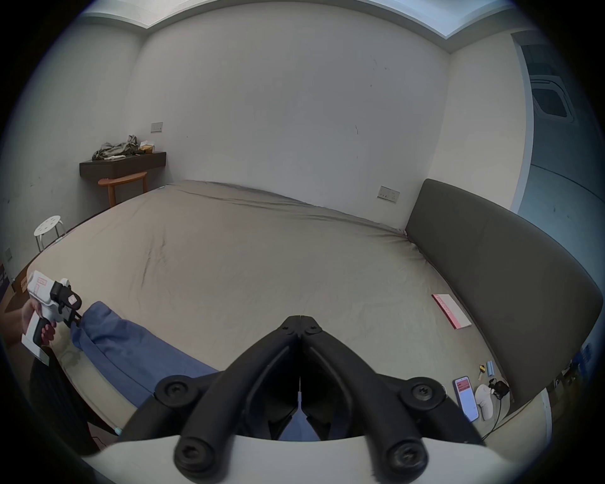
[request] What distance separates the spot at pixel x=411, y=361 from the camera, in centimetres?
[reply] ~36.2 cm.
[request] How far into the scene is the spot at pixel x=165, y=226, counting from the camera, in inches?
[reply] ~25.6 in.
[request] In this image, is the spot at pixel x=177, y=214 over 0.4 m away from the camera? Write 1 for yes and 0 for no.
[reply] 1
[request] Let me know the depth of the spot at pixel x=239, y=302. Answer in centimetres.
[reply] ~44.5 cm.
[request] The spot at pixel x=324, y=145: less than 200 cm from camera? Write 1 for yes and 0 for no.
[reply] 1
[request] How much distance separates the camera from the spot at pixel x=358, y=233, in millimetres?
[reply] ~1067 mm.
